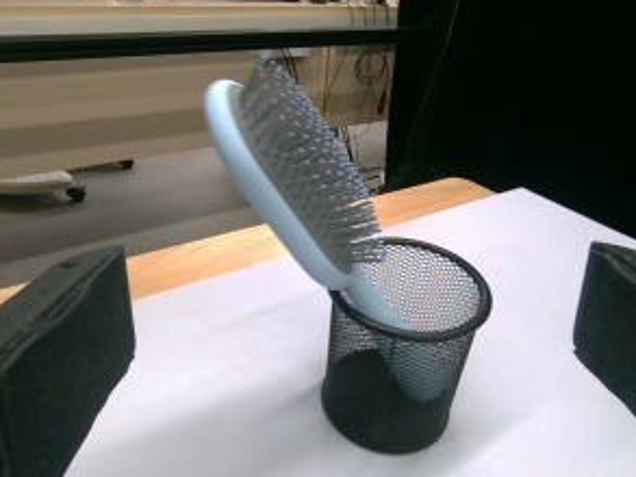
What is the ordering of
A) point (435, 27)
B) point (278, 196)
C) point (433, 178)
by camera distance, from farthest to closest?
1. point (433, 178)
2. point (435, 27)
3. point (278, 196)

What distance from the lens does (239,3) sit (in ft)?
4.502

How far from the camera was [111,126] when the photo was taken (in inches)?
51.56

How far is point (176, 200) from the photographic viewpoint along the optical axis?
6.034 feet

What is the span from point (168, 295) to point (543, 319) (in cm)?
30.9

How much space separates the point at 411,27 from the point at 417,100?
8.48 inches

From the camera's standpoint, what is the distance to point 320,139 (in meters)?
0.210

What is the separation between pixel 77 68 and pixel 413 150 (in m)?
0.981

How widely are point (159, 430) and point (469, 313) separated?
0.193m

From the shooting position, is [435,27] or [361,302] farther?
[435,27]

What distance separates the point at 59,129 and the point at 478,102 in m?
1.213

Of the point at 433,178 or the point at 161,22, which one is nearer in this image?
the point at 161,22

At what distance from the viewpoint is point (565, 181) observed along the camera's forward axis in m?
1.349

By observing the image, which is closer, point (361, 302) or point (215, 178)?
point (361, 302)

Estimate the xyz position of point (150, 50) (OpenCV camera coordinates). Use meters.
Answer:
(-0.345, -0.388, 0.957)

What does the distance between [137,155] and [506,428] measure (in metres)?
1.333

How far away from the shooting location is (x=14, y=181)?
1.650 meters

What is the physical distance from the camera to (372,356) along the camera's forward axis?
242mm

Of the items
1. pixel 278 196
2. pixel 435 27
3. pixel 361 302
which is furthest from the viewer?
pixel 435 27

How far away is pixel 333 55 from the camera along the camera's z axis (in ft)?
5.121

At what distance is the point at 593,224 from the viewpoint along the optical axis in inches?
21.59

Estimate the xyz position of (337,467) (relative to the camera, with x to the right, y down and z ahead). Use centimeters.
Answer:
(1.1, 13.0, 26.7)

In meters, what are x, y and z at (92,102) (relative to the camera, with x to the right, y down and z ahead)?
(-0.610, -0.366, 1.246)
